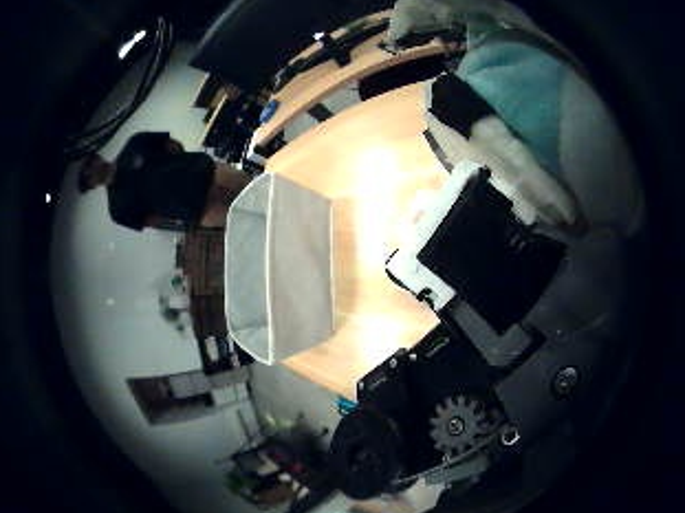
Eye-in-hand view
Q: Depth of the spot at pixel [238, 144] from the viewer? Reply in plain English.
A: The spot at pixel [238, 144] is at a depth of 195.9 centimetres.
Q: What's the range from the camera to the spot at pixel [272, 238]? Reply in plain English.
A: The distance between the lens and the spot at pixel [272, 238] is 24.5 centimetres.
Q: Can you tell how far the spot at pixel [249, 212] is from the camera? Reply in plain English.
A: The spot at pixel [249, 212] sits 42.0 centimetres from the camera.
